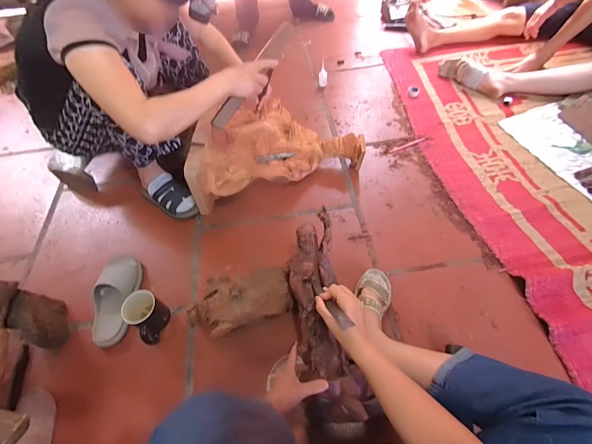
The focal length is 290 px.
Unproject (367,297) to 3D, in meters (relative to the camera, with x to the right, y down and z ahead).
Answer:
(0.169, 0.179, 0.691)

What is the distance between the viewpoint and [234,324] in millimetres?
690

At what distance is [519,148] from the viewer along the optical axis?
1033 mm

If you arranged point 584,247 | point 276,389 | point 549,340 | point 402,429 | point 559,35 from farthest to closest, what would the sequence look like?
point 559,35
point 584,247
point 549,340
point 276,389
point 402,429

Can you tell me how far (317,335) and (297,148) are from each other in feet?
1.98

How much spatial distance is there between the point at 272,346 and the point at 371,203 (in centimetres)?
53.5

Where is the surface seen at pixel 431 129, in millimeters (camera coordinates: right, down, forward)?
(509, -347, 1095)

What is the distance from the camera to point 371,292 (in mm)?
706

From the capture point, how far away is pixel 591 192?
898mm

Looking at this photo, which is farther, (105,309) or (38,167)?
(38,167)

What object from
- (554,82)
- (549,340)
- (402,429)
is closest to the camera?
(402,429)

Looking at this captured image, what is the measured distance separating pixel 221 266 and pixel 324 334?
38.8 cm

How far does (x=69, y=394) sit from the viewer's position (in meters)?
0.67

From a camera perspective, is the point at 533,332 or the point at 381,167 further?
the point at 381,167

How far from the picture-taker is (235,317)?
693 millimetres

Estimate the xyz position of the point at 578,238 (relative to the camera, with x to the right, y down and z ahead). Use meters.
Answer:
(0.802, 0.046, 0.832)

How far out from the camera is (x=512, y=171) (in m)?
0.97

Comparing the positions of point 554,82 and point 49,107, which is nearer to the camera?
point 49,107

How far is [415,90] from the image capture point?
1212 millimetres

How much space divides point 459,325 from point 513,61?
1.24 metres

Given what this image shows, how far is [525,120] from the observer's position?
1113mm

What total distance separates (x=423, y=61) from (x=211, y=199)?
1.15 metres

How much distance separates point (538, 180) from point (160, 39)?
122.2 cm
